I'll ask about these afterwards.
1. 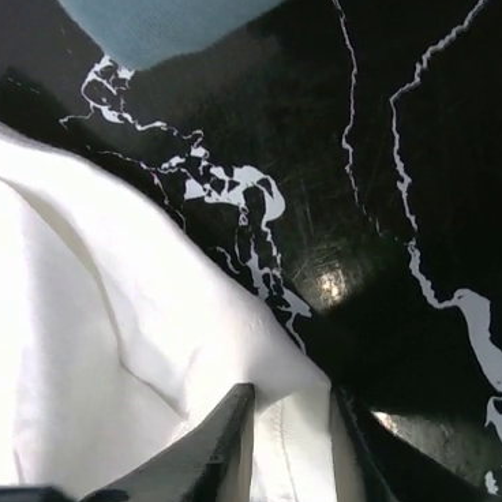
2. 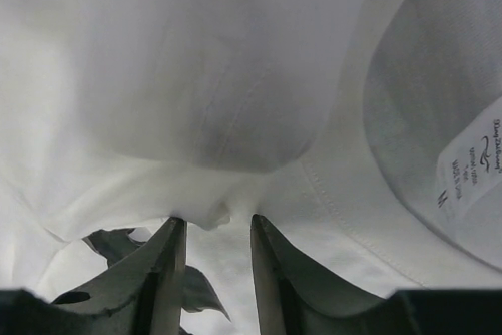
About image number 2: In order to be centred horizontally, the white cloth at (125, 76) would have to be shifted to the right.
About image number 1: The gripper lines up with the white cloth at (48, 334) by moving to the left.
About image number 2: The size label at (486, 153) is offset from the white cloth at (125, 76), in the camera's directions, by 4 inches right, 1 inch down and 1 inch back.
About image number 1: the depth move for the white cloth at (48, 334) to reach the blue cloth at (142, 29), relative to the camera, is closer
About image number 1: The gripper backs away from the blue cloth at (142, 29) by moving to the right.
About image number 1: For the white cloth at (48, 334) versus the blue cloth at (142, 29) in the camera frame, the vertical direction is down.
